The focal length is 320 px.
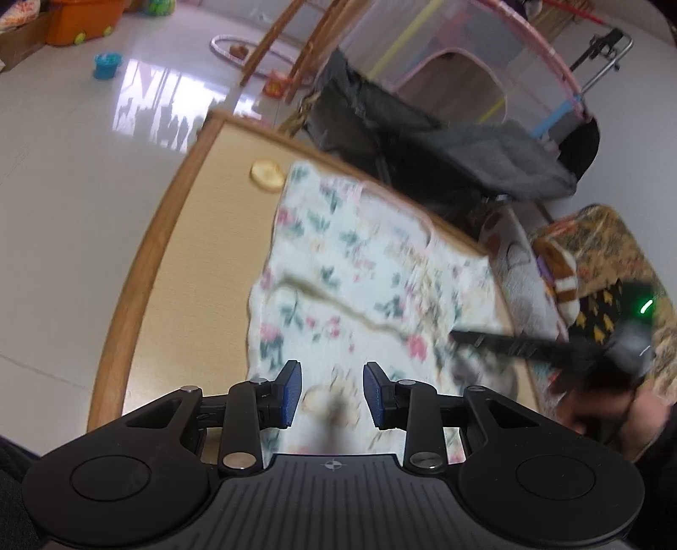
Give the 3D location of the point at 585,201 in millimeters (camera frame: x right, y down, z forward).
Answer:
(1366, -505, 1279)

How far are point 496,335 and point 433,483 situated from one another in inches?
8.51

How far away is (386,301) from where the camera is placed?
260 mm

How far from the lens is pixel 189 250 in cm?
19.2

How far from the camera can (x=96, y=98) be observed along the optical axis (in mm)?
785

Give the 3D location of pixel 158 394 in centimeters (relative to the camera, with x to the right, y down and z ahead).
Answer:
(-8.9, 5.1, 13.5)

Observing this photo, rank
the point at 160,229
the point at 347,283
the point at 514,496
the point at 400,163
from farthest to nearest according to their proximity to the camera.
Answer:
the point at 400,163 → the point at 347,283 → the point at 160,229 → the point at 514,496

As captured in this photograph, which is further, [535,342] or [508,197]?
[508,197]

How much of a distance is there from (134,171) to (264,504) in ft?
3.319

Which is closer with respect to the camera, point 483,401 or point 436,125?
point 483,401

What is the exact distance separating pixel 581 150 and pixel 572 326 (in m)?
0.874

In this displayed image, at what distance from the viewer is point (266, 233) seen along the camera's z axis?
0.241m

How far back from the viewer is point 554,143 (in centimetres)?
117.9

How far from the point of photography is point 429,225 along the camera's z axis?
0.401 m

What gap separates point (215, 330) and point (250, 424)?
111mm

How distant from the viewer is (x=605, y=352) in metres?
0.163

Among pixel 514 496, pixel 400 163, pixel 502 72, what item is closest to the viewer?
pixel 514 496

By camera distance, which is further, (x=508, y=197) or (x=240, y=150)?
(x=508, y=197)

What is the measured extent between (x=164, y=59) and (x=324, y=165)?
167.6cm

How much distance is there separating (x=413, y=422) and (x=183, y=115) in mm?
1364

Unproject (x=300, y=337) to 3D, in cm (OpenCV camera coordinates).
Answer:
(-2.2, 2.8, 20.0)

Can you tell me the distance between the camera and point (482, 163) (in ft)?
3.039

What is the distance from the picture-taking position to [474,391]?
3.55 inches
